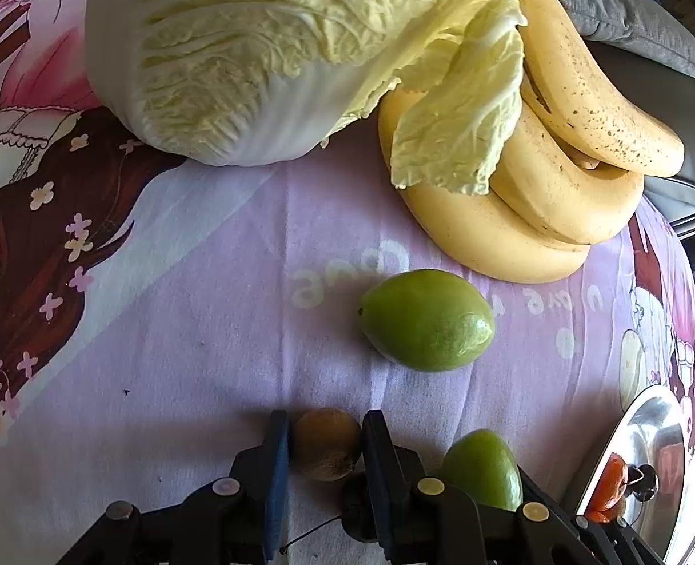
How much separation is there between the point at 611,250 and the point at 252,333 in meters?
0.276

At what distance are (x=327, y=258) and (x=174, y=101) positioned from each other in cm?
8.0

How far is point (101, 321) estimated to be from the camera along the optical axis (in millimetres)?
102

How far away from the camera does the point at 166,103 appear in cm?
8.2

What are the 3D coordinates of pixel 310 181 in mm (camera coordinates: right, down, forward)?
(-15, -43, 142)

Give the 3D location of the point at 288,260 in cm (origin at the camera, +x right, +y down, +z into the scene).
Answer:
(-2.2, -0.8, 13.0)

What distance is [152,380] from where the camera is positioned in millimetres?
103

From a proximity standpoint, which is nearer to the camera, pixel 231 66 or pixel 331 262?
pixel 231 66

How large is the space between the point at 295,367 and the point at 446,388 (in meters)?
0.066

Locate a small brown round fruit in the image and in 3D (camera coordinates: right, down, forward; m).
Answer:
[324,446], at (-0.007, 0.051, 0.101)

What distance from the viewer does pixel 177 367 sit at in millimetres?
107

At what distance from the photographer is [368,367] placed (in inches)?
5.14

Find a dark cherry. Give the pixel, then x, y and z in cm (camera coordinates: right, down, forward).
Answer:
(352, 504), at (0.3, 7.5, 10.2)

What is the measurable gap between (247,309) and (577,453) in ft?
0.648

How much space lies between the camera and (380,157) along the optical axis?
158 millimetres

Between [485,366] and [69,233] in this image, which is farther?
[485,366]

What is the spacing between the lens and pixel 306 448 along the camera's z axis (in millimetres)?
102

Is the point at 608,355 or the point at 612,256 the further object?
the point at 612,256

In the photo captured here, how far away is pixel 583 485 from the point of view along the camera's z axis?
143 mm
